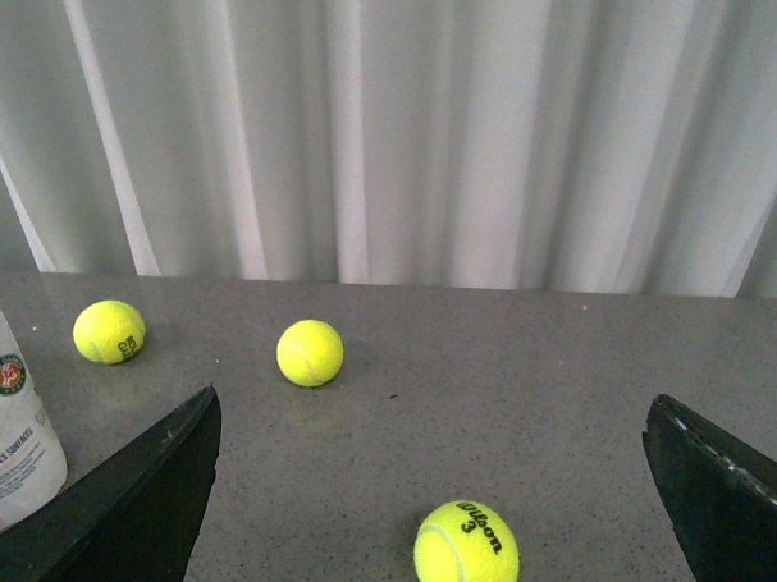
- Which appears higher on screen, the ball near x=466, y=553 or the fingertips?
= the fingertips
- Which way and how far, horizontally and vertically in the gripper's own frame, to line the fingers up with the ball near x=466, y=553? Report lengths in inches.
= 1.6 to the right and 8.6 down
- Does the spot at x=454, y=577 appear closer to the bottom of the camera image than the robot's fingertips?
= yes
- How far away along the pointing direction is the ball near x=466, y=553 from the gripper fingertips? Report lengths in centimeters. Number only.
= 10.8
